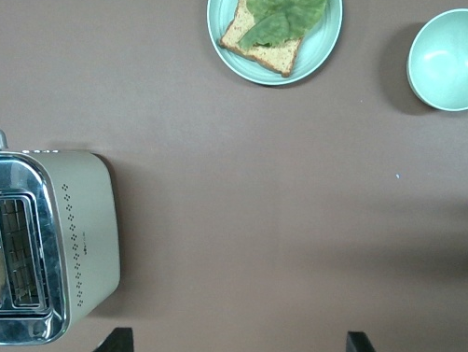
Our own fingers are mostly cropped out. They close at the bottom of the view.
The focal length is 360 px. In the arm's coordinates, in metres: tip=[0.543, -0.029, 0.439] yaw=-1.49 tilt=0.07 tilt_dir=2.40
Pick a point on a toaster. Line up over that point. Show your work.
Toaster: at (46, 203)
Spot straight below the gripper: (270, 216)
Offset right in the image ~ -0.265 m
Offset up in the image ~ 0.043 m
Image right, in the arm's axes = (cos(yaw), sin(yaw)) = (cos(-1.49), sin(-1.49)) = (0.081, -0.997)
Image up, in the arm's axes = (-sin(yaw), cos(yaw)) = (0.997, 0.081)
Move = offset right * image right + offset up * image up = -0.265 * (0.081, -0.997) + 0.043 * (0.997, 0.081) = (0.021, 0.268) m
Target = tip + move = (0.543, -0.029) + (0.021, 0.268) = (0.564, 0.239) m
Length of the move = sqrt(0.021**2 + 0.268**2) = 0.269 m
Lined up already (within 0.02 m)? 0.269 >= 0.02, so no
